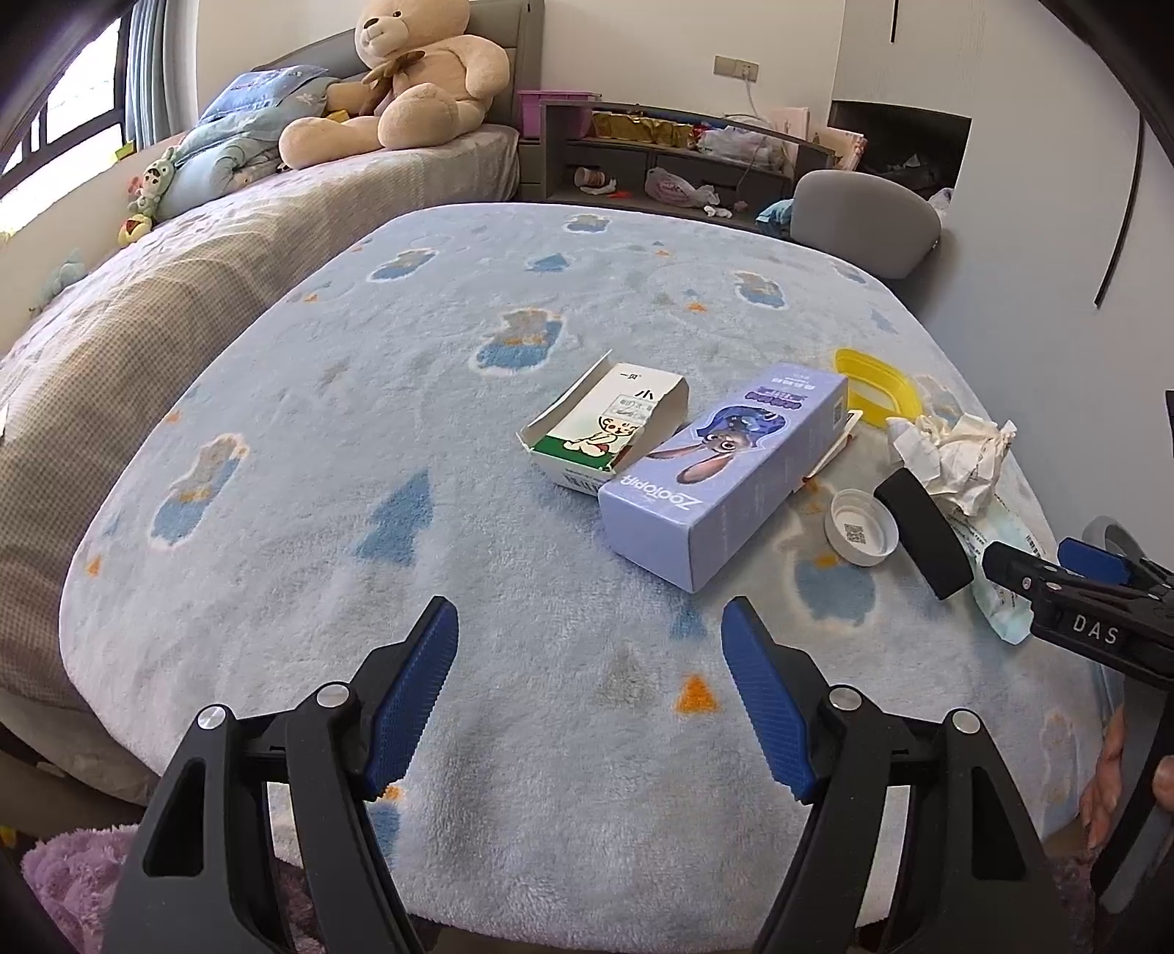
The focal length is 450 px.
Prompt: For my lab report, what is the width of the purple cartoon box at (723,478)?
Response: About 0.050 m.

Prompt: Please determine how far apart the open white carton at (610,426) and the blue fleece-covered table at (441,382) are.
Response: Just about 0.120 m.

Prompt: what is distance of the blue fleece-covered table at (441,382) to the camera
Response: 0.249 m or so.

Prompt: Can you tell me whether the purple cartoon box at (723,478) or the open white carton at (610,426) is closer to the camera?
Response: That would be the purple cartoon box.

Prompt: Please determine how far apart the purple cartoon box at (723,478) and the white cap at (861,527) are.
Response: Looks like 0.100 m.

